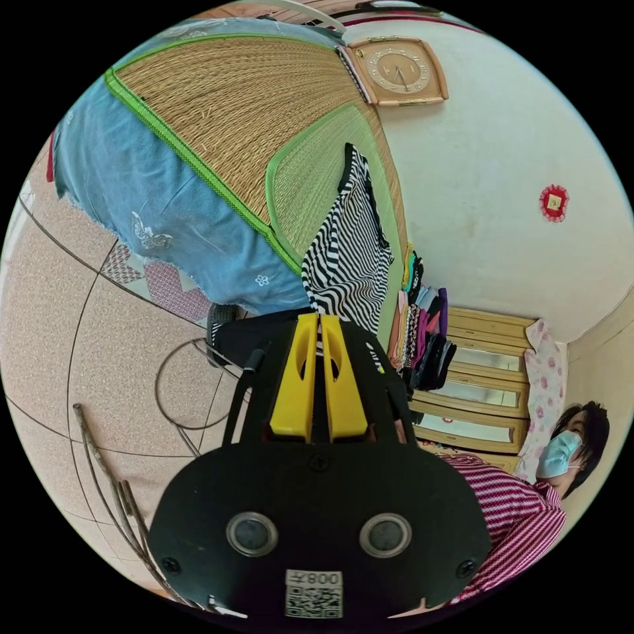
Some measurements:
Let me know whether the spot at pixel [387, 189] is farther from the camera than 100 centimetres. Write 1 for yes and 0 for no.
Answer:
0
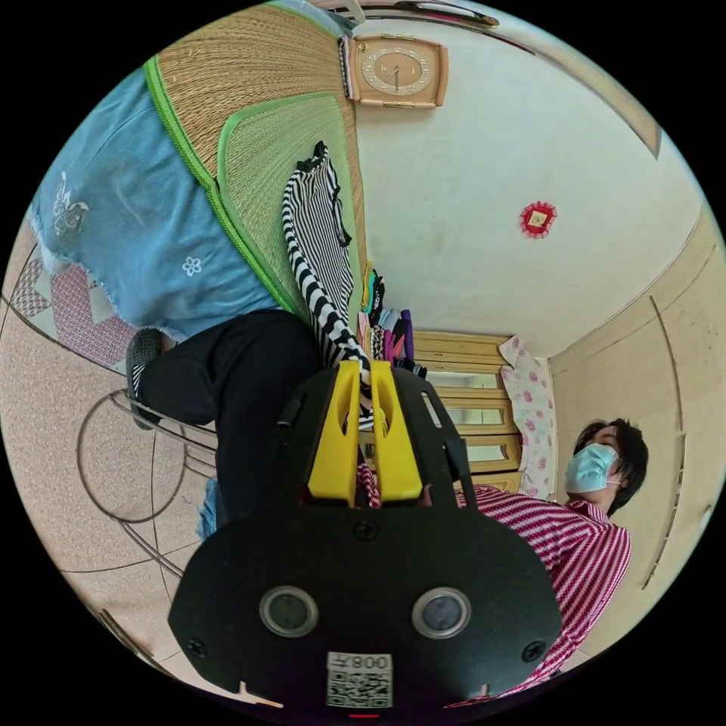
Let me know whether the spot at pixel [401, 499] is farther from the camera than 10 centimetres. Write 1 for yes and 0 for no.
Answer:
0
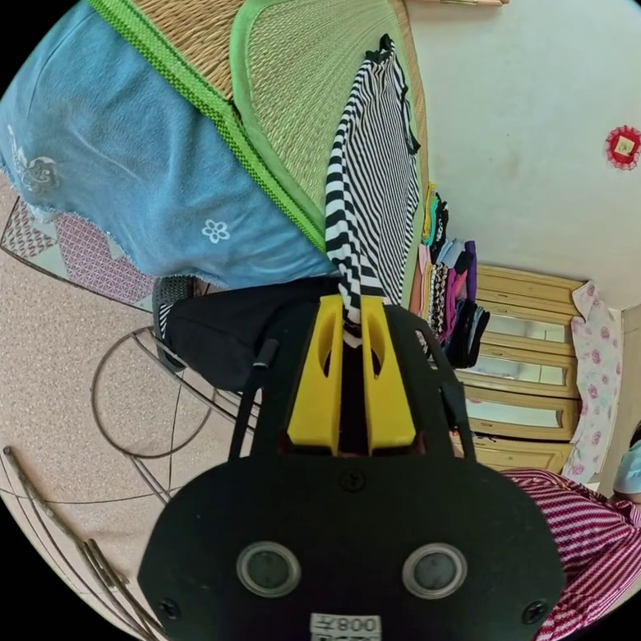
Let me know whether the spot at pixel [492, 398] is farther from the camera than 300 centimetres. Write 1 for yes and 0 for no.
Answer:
0
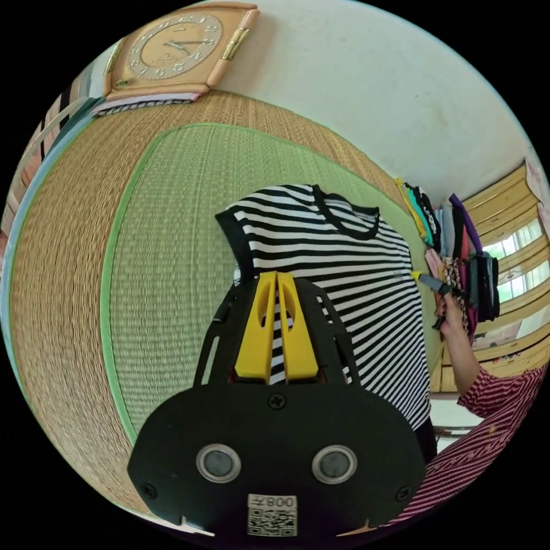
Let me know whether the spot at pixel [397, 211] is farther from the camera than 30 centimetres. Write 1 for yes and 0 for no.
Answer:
1
